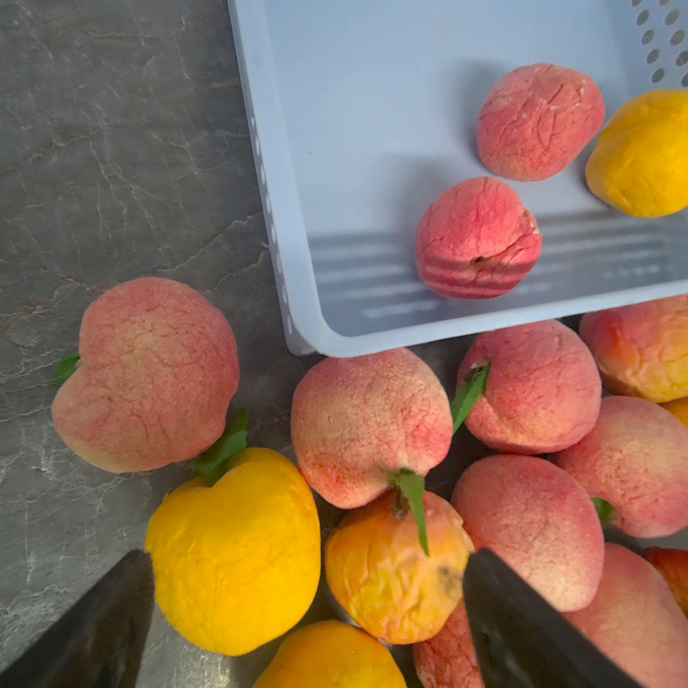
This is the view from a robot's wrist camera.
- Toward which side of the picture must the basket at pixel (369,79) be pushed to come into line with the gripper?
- left
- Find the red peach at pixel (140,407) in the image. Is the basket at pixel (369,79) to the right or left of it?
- right
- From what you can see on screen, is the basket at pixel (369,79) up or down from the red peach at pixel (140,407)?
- up
